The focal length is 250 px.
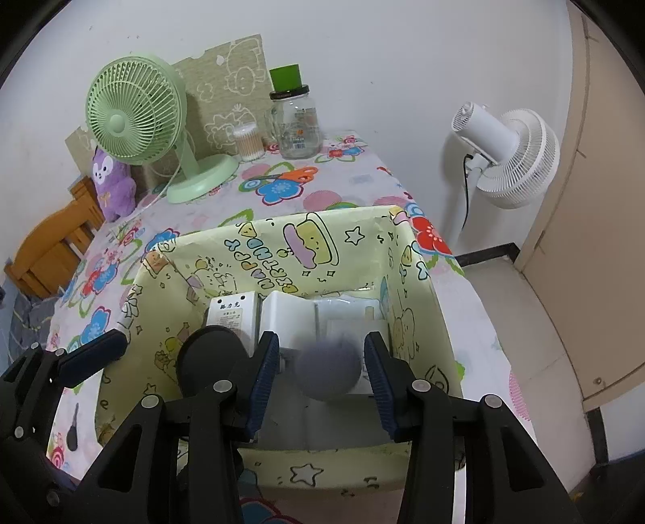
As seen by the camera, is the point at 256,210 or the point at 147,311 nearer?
the point at 147,311

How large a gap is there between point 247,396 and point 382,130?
0.65 metres

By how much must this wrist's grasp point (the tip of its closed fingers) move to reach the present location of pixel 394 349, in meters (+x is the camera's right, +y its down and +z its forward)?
(0.048, 0.013, 0.027)

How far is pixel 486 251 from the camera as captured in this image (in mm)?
1040

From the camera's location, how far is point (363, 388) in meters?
0.14

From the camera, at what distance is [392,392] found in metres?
0.07

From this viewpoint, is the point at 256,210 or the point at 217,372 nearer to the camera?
the point at 217,372

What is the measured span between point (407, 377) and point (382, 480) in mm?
41

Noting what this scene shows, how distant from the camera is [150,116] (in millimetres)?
247

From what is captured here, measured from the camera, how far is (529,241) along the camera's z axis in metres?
0.88

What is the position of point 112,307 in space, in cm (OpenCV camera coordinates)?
(-31.2, 4.7, 27.4)

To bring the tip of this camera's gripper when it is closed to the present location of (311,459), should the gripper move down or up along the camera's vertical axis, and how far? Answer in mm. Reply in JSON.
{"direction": "down", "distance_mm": 38}

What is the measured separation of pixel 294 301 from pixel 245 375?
0.356ft

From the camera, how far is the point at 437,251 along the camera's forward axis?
250mm

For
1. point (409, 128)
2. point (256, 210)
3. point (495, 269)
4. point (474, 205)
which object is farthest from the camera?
point (495, 269)

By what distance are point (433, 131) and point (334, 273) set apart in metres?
0.61

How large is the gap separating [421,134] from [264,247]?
61.1 cm

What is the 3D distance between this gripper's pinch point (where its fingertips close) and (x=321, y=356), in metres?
0.04

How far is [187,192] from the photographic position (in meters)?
0.41

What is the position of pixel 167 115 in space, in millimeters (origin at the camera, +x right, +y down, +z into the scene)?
(-232, -244, 265)

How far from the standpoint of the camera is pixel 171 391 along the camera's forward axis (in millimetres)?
154

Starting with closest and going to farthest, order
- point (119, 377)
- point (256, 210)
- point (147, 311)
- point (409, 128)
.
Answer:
1. point (119, 377)
2. point (147, 311)
3. point (256, 210)
4. point (409, 128)

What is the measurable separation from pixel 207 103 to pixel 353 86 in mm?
336

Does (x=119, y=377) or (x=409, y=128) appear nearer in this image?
(x=119, y=377)

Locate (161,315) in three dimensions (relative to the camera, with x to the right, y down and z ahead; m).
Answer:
(-0.126, 0.030, 0.165)

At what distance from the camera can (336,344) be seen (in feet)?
0.55

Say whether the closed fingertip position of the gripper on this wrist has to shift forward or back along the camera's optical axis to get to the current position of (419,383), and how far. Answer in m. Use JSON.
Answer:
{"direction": "back", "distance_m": 0.054}
